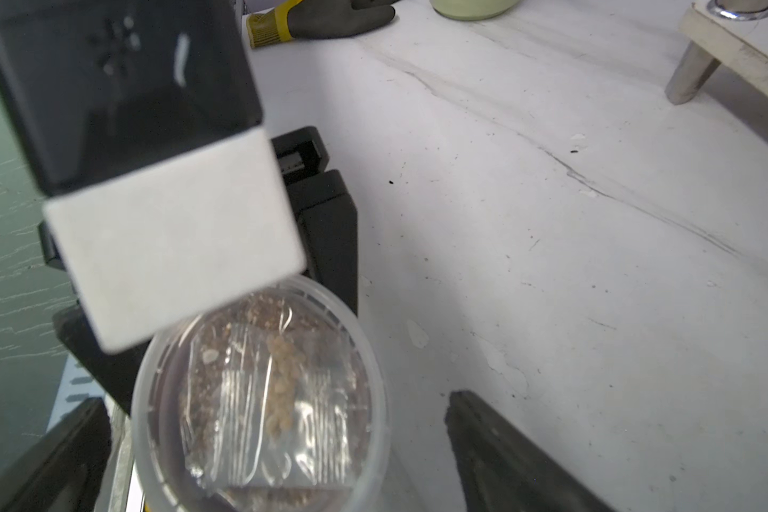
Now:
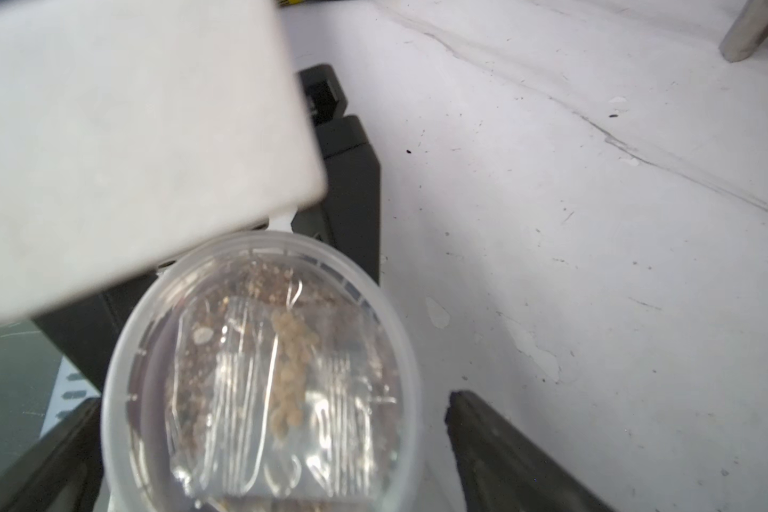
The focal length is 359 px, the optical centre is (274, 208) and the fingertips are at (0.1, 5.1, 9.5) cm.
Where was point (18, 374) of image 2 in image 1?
[17, 395]
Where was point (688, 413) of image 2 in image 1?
[640, 424]
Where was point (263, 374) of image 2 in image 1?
[260, 387]
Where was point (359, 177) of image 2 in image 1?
[339, 222]
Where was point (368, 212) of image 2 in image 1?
[346, 252]
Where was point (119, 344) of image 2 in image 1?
[142, 365]
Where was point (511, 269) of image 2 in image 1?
[484, 292]
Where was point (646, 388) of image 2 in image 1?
[604, 402]
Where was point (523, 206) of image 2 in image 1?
[494, 234]
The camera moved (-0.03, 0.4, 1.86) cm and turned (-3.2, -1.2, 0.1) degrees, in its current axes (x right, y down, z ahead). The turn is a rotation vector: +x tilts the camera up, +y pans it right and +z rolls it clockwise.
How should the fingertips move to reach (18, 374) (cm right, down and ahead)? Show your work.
In image 1: (17, 395)
Lens distortion: small
Corrected for the turn = (17, 395) rotated by (3.2, 1.2, -0.1) degrees = (35, 368)
Shift in x = 35 - 18 = 17 px
Pixels from centre = 35 - 274 = -239 px
Depth = (focal length × move right - pixels from centre × move ahead) / shift = (359 × (-0.03) - (-239) × 1.86) / 17 = (-10.77 - (-444.54)) / 17 = 433.77 / 17 = 25.5 cm
Right of the camera ≈ -18.3 cm
Down from the camera ≈ 11.0 cm
From the fingertips = (right, down, depth) - fingertips = (-18.3, 11.0, 25.5) - (0.1, 5.1, 9.5) = (-18.4, 5.9, 16.0) cm
Between the fingers? no
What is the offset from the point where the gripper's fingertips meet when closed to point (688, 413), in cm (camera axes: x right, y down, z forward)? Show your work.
In image 1: (640, 424)
Lens distortion: small
Corrected for the turn = (640, 424) rotated by (3.2, 1.2, -0.1) degrees = (644, 401)
Shift in x = 644 - 688 = -44 px
Pixels from centre = 644 - 274 = 370 px
Depth = (focal length × move right - pixels from centre × move ahead) / shift = (359 × (-0.03) - 370 × 1.86) / (-44) = (-10.77 - 688.2) / (-44) = -698.97 / (-44) = 15.9 cm
Right of the camera ≈ 18.4 cm
Down from the camera ≈ 8.5 cm
From the fingertips = (right, down, depth) - fingertips = (18.4, 8.5, 15.9) - (0.1, 5.1, 9.5) = (18.3, 3.4, 6.4) cm
Between the fingers? no
